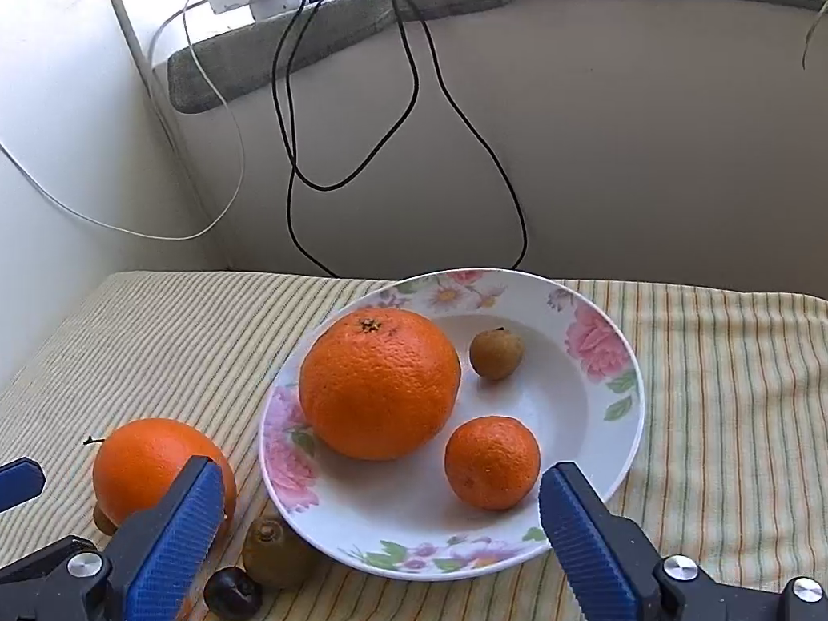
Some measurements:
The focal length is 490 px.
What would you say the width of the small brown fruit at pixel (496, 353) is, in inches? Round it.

1 inch

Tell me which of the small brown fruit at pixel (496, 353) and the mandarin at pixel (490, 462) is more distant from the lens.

the small brown fruit

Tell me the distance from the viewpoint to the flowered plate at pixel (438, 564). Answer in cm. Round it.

16 centimetres

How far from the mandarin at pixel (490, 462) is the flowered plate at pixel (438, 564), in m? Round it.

0.04 metres

